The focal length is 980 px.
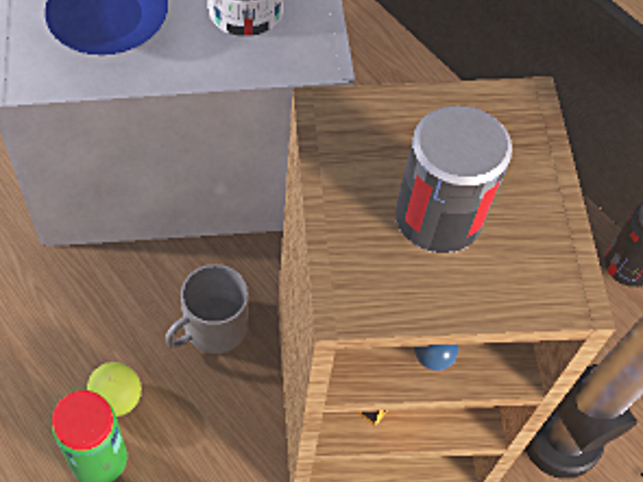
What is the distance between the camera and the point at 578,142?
1.684 metres

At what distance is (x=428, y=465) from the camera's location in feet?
3.949

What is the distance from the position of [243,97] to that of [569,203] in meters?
0.406

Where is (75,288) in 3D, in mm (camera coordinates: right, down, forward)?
(-334, 65, 1310)

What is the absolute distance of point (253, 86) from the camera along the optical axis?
1.110 m

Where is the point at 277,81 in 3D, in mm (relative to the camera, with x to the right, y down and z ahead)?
(-50, -178, 1115)

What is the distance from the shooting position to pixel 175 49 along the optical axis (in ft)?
3.711

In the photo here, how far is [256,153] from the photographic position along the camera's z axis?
121.4 cm

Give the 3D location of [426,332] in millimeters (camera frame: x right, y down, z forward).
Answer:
(83, 74, 806)

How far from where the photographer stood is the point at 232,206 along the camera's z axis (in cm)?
131.0

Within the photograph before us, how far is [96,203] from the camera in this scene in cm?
126.6

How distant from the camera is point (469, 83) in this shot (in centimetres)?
93.9

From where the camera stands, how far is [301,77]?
112.0 centimetres

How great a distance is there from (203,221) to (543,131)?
1.816 feet
